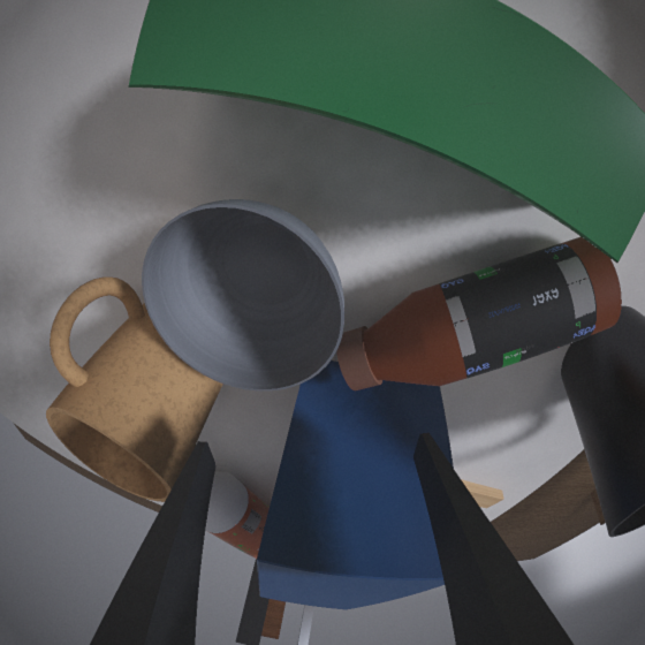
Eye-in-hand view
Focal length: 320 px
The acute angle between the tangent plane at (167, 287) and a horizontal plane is 75 degrees.
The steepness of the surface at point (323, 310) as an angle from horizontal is 61 degrees.
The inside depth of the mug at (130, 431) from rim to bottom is 8.9 cm.
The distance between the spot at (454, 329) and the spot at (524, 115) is 8.4 cm.
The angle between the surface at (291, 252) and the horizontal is 0 degrees.
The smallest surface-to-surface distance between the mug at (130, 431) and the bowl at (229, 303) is 1.0 cm.
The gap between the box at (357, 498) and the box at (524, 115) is 11.8 cm.
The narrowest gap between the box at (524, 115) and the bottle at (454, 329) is 1.4 cm.
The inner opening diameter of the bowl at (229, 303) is 8.5 cm.
